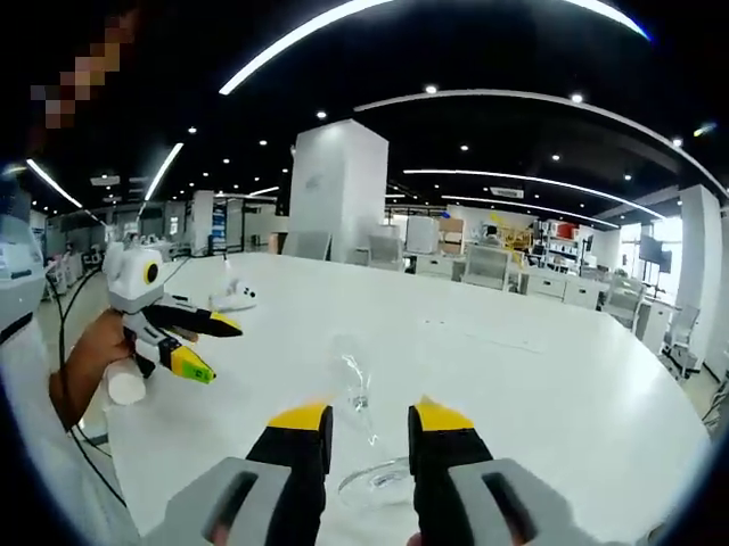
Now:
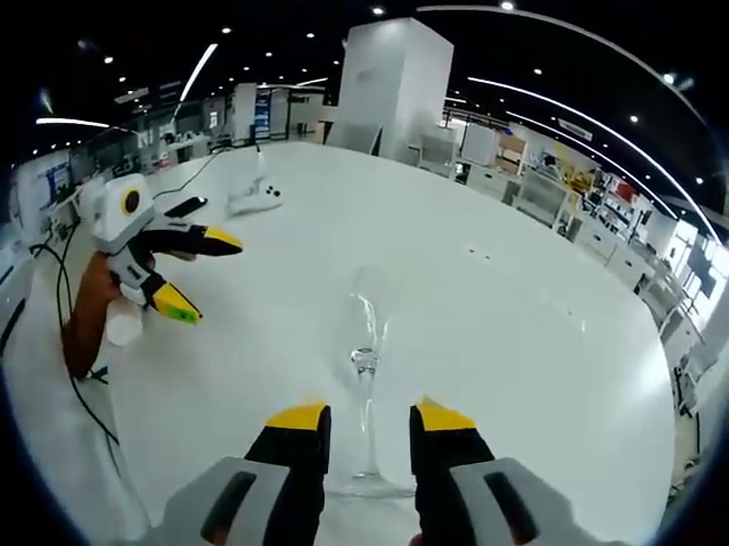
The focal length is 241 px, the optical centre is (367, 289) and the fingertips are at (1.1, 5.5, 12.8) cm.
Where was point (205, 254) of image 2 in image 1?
[208, 334]
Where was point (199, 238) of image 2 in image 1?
[205, 319]
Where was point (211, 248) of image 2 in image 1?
[214, 329]
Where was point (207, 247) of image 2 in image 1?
[212, 328]
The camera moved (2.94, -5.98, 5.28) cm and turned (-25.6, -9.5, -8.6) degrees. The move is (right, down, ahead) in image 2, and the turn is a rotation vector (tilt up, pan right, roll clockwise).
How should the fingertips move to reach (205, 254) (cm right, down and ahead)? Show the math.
In image 1: (208, 334)
Lens distortion: large, but it has little effect on this depth
Corrected for the turn = (208, 334) rotated by (25.6, 9.5, 8.6) degrees = (259, 205)
Parallax in x = 259 - 205 = 54 px
Pixels from centre = 259 - 367 = -108 px
Depth = (focal length * move right - pixels from centre * move ahead) / parallax = (241 * 2.94 - (-108) * 5.28) / 54 = (708.54 - (-570.24)) / 54 = 1278.78 / 54 = 23.7 cm
Right of the camera ≈ -19.1 cm
Down from the camera ≈ -4.1 cm
From the fingertips = (right, down, depth) - fingertips = (-19.1, -4.1, 23.7) - (1.1, 5.5, 12.8) = (-20.2, -9.6, 10.9) cm
If I closed now, would that point be between the fingertips? no
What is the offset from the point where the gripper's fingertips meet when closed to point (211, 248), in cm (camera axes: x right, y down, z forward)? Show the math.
In image 1: (214, 329)
Lens distortion: too large to triangulate
Depth by eye ≈ 22.5 cm
Right of the camera ≈ -17.3 cm
Down from the camera ≈ -4.5 cm
From the fingertips = (right, down, depth) - fingertips = (-17.3, -4.5, 22.5) - (1.1, 5.5, 12.8) = (-18.4, -10.0, 9.7) cm
If I closed now, would that point be between the fingertips? no
